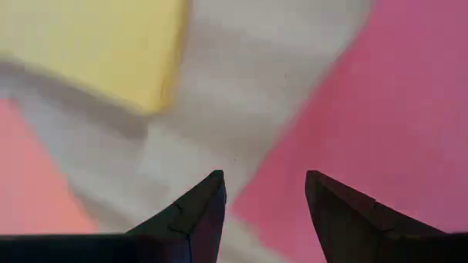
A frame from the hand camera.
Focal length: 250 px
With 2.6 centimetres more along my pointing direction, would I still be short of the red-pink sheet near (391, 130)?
Yes

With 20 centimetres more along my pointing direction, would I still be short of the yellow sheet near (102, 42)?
No

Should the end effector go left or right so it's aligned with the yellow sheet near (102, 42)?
The yellow sheet near (102, 42)? left.

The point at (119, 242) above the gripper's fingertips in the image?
No.

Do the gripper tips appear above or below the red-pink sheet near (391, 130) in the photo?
In the photo, the gripper tips are below the red-pink sheet near (391, 130).

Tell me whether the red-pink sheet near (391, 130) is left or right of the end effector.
Confirmed: right.

